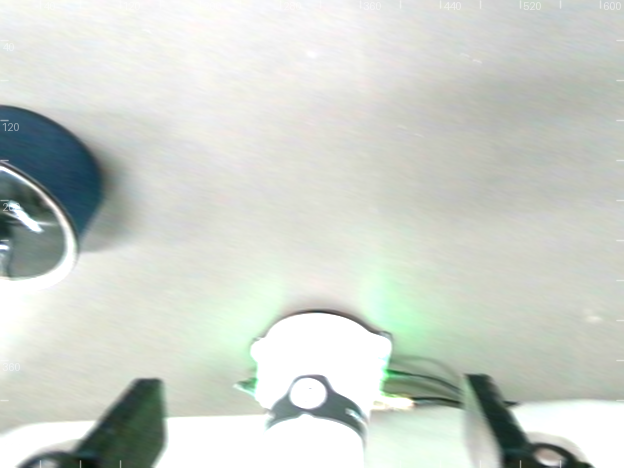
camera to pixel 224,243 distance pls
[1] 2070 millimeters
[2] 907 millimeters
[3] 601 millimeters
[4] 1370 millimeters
3
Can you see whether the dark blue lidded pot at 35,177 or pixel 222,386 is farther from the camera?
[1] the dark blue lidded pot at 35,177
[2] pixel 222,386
2
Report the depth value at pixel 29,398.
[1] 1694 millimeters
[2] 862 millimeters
2
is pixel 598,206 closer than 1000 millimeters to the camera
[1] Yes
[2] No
1
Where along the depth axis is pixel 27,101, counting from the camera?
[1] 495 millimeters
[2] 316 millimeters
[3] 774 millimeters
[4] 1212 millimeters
1
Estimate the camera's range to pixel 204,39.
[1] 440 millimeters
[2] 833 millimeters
1
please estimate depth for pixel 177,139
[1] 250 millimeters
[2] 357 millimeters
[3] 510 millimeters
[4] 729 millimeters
3
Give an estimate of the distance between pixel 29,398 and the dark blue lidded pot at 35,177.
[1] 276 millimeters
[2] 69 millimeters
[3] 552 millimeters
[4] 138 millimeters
3
